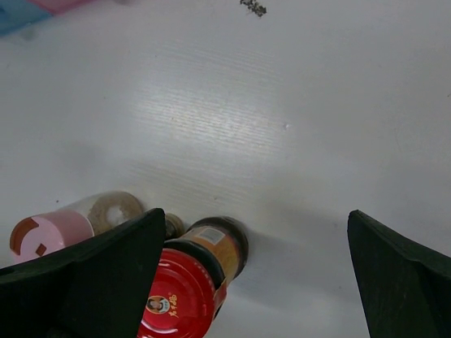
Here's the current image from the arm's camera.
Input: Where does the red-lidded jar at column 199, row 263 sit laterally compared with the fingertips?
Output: That's 37 millimeters to the left.
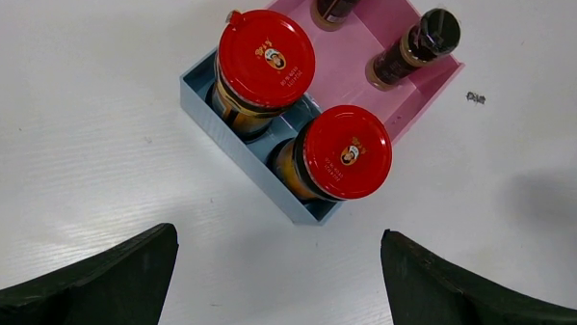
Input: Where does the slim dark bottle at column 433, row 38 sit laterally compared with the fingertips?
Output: That's 127 millimeters to the right.
